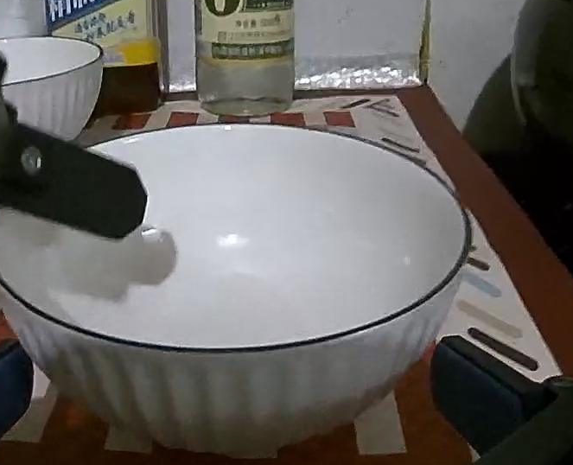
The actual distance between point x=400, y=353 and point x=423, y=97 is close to 349 millimetres.
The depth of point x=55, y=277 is 152 millimetres.
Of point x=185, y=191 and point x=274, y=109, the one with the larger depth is point x=274, y=109.
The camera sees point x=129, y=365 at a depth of 102 millimetres.
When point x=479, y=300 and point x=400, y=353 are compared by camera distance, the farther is point x=479, y=300.
